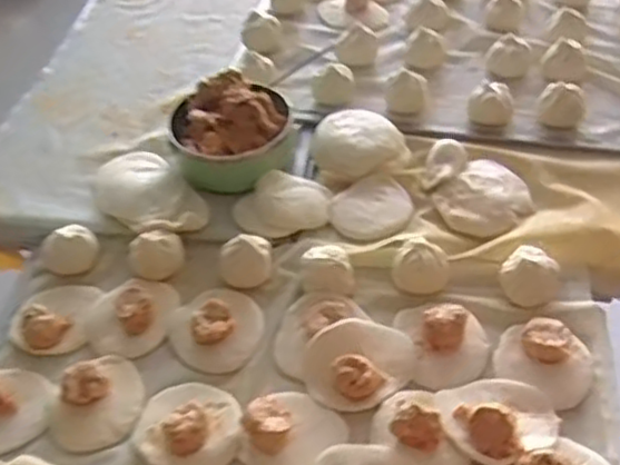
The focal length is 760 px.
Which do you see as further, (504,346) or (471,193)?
(471,193)

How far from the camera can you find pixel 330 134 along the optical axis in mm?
891

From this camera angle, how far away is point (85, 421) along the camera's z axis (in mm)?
694

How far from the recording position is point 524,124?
954 millimetres

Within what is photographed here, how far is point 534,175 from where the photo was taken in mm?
866

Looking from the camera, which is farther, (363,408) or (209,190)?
(209,190)

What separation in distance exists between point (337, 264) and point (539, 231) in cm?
21.0

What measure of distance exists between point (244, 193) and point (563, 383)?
0.409 m

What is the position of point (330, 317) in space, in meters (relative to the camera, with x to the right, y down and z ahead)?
(0.019, 0.081, 0.728)

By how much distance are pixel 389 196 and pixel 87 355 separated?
0.365 meters

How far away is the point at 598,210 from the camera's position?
0.826 meters

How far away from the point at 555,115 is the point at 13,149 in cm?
66.8

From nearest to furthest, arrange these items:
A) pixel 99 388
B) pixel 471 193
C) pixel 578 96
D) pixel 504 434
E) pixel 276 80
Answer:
pixel 504 434 < pixel 99 388 < pixel 471 193 < pixel 578 96 < pixel 276 80

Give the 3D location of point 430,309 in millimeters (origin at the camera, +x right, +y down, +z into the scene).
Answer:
(113, 73, 716)

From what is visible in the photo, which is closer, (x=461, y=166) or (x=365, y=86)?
(x=461, y=166)

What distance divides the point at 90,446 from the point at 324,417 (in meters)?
0.208

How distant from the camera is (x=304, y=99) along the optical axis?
40.43 inches

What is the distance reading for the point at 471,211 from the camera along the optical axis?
2.668ft

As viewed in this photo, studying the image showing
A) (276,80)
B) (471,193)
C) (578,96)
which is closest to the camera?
(471,193)

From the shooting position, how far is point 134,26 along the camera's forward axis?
1145 millimetres

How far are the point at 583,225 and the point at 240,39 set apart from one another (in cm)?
55.2

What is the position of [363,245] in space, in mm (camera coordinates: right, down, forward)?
(56, 13, 802)

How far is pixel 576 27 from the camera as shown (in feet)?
3.434
